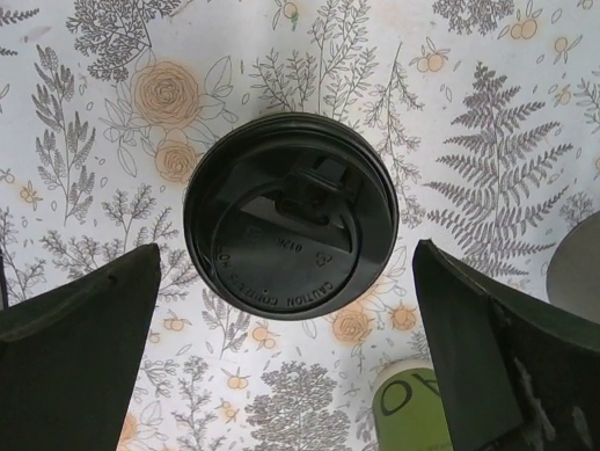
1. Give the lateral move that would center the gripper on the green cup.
3.1 inches to the right
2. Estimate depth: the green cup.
11.1 inches
